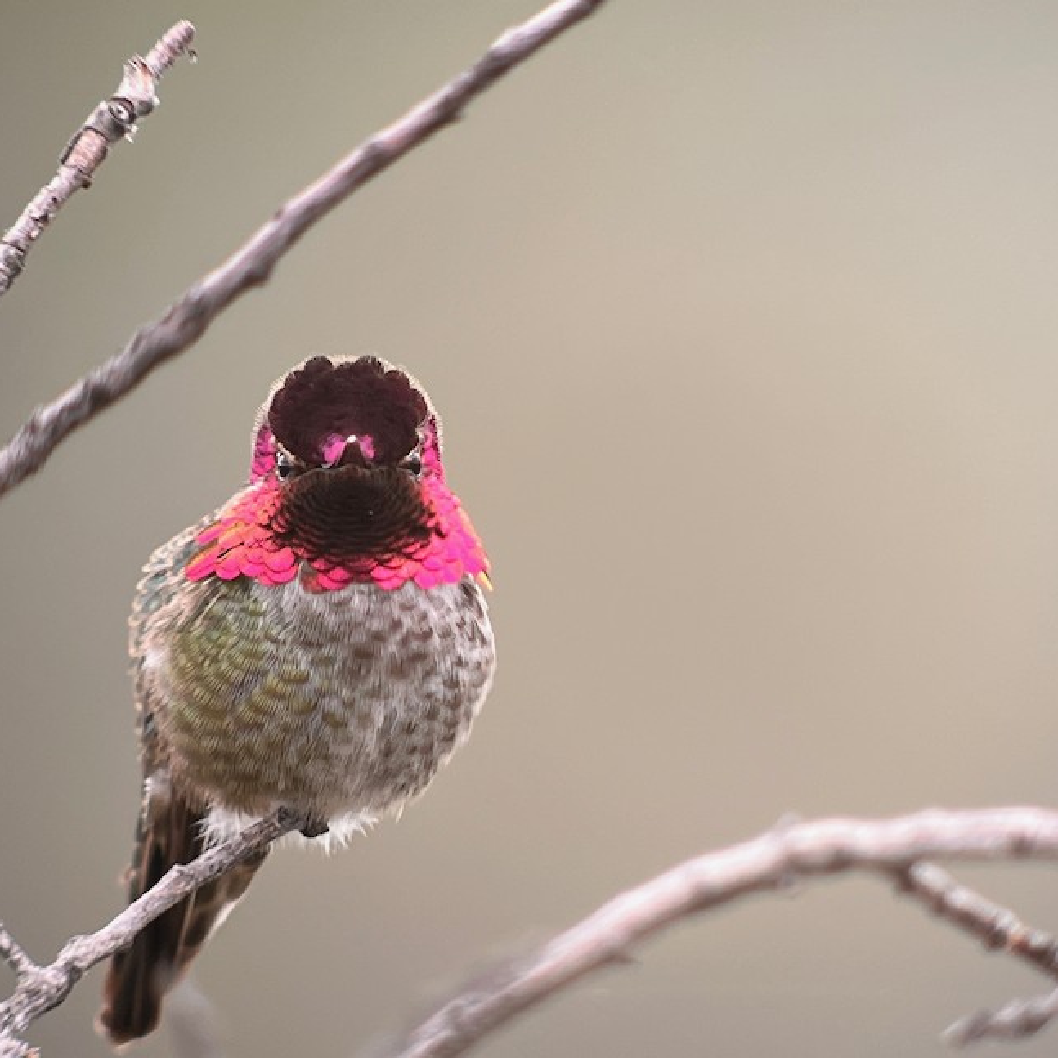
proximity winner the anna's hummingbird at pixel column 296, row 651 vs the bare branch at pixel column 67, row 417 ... bare branch
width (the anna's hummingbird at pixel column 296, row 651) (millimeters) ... 37
